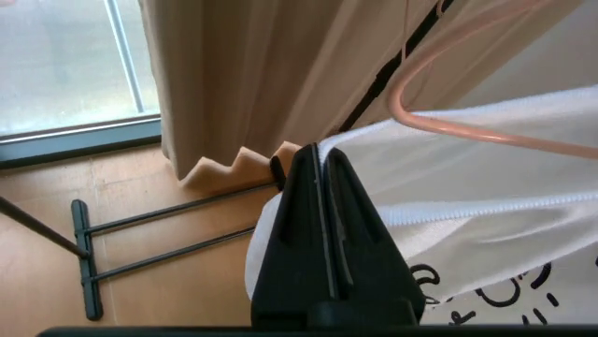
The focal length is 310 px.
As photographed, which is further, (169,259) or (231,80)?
(169,259)

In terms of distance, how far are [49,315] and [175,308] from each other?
13.87 inches

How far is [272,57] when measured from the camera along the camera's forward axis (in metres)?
0.83

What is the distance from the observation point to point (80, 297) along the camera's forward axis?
3.106ft

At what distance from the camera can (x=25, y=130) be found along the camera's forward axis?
41.82 inches

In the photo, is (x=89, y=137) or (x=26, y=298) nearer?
(x=26, y=298)

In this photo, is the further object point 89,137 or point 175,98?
point 89,137

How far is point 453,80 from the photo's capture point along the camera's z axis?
129.6cm

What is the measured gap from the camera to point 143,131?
3.919 feet

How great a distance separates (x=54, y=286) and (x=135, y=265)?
8.96 inches

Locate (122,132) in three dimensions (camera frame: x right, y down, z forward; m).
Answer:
(-0.673, -0.136, 1.169)

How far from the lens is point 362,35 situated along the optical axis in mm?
834

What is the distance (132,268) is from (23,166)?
21.03 inches

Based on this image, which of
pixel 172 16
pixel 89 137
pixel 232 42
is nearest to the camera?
pixel 172 16

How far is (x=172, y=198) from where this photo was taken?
1.17m

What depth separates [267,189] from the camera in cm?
130.1

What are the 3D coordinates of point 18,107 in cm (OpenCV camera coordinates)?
(-92.4, -20.0, 100.0)

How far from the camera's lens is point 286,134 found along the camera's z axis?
1.13 m

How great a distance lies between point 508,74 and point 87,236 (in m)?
1.77

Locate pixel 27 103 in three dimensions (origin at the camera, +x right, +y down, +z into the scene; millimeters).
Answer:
(-898, -213, 1005)

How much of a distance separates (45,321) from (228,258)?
0.56m

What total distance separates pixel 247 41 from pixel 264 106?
0.32 metres

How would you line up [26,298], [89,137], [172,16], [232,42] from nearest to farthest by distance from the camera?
[172,16], [232,42], [26,298], [89,137]
